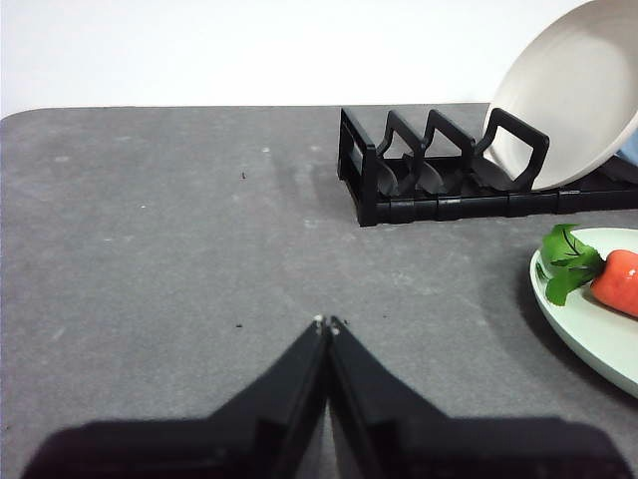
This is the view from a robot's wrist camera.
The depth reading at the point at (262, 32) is 69.1 centimeters.
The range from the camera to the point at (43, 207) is 43.1 centimeters.
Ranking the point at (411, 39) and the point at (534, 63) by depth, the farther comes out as the point at (411, 39).
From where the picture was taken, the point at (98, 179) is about 48.6 centimeters away.
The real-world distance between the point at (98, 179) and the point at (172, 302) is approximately 23.8 centimeters.
